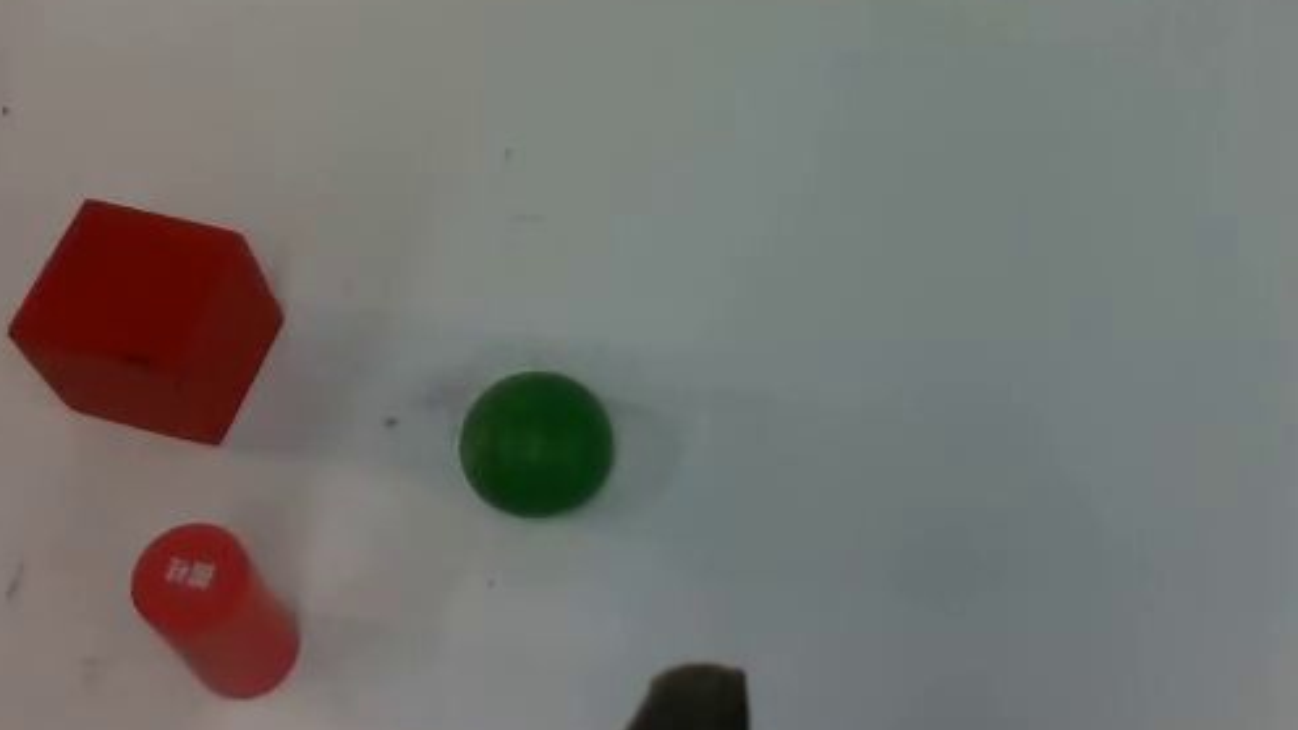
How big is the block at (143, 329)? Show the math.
Physical span: about 6.5 cm
Opposite edges: (100, 414), (197, 225)
Span in pixels = sqrt((197 - 100)^2 + (414 - 225)^2) = 212 px
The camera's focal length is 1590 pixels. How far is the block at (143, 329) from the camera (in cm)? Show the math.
Distance = focal length * physical span / span in pixels = 1590 * 6.5 / 212 = 48.8 cm
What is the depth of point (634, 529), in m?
0.48
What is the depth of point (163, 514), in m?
0.47
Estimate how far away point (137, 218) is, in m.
0.47
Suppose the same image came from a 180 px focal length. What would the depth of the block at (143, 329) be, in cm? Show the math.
Distance = focal length * physical span / span in pixels = 180 * 6.5 / 212 = 5.5 cm
